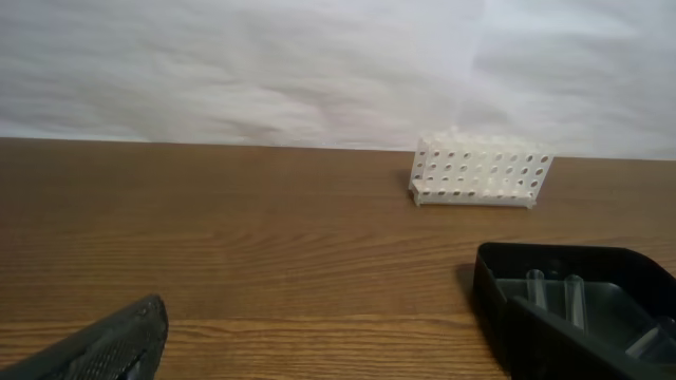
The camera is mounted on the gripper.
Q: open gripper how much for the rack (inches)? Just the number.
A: 3.9
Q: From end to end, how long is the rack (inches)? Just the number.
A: 7.5
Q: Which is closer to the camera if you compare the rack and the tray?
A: tray
